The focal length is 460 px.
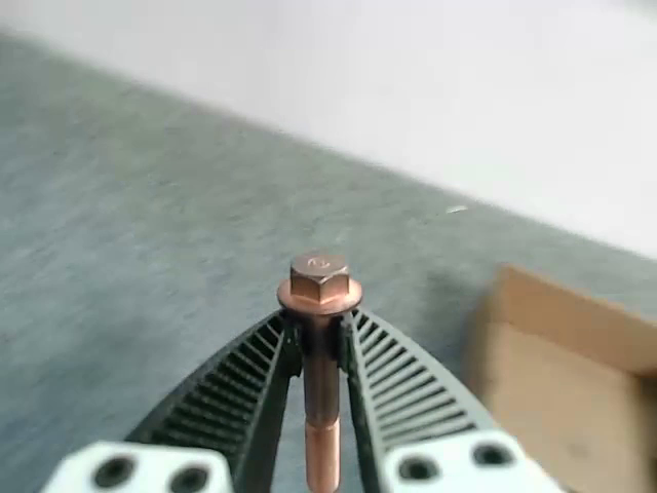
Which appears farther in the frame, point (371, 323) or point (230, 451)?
point (371, 323)

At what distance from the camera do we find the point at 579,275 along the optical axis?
439mm

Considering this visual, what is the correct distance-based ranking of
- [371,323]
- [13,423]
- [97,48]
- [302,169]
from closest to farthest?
[371,323], [13,423], [302,169], [97,48]

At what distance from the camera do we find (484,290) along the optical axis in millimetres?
390

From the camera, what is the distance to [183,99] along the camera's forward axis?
1.665ft

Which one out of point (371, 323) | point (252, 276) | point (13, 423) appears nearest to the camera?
point (371, 323)

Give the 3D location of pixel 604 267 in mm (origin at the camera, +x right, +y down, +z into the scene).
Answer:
(272, 22, 458)

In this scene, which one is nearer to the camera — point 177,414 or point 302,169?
point 177,414

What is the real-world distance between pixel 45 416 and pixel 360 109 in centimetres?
36.7

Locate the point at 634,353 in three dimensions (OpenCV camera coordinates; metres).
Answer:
(0.219, 0.078, 0.332)

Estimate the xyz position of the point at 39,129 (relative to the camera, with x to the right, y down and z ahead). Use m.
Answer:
(-0.251, -0.100, 0.404)

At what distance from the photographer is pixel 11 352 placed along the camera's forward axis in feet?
0.82

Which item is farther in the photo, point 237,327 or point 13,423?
point 237,327

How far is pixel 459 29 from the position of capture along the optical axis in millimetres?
403

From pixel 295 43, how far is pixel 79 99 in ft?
0.72

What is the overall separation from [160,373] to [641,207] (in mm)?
454

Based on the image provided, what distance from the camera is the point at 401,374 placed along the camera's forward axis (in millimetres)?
99

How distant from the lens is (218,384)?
10.0 centimetres

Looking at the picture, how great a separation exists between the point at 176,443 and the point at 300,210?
1.090 ft

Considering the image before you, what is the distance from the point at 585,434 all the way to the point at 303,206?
0.27 m

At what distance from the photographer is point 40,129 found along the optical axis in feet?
1.33

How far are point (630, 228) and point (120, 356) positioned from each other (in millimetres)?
474

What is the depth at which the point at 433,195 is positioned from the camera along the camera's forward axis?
48.6cm
